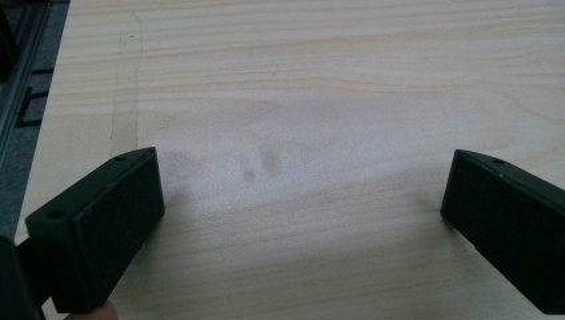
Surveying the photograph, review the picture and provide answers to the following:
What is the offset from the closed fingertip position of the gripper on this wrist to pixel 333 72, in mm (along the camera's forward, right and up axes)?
(8, 11, 38)

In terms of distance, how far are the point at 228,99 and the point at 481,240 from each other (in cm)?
9.4

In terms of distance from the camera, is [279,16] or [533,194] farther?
[279,16]

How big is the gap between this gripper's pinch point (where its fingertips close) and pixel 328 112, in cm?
2.2

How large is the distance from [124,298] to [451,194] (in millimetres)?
101

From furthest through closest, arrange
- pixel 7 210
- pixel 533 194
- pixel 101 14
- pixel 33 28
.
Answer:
pixel 33 28 > pixel 7 210 > pixel 101 14 > pixel 533 194

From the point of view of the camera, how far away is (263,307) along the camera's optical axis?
0.09m

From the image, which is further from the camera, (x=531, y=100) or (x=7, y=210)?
(x=7, y=210)

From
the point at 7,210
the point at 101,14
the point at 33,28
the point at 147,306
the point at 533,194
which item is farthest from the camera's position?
the point at 33,28

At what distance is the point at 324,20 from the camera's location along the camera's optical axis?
13.2cm

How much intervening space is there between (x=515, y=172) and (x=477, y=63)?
0.08 metres

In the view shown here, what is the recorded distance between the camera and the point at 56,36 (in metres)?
0.96

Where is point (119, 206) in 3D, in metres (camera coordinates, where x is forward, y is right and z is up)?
(0.065, -0.037, -0.010)

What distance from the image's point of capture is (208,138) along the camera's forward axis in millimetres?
107

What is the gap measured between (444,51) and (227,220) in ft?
0.38

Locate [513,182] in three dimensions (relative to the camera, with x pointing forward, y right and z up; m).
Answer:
(0.065, 0.053, -0.005)

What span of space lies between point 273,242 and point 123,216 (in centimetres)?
4.5

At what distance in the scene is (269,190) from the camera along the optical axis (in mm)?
99

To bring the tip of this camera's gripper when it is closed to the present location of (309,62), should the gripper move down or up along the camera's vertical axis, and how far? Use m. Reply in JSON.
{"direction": "up", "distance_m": 0.043}

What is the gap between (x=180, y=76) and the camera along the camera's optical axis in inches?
4.64

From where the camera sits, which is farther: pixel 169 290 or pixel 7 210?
pixel 7 210

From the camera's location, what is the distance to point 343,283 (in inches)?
3.46

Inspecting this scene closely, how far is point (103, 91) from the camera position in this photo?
0.12 metres

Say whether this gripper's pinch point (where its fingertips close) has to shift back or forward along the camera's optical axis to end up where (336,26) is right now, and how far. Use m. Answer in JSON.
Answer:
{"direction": "forward", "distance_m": 0.019}

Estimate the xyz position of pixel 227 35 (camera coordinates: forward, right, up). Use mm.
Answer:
(127, -25, 55)

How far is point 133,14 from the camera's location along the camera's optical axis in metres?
0.13
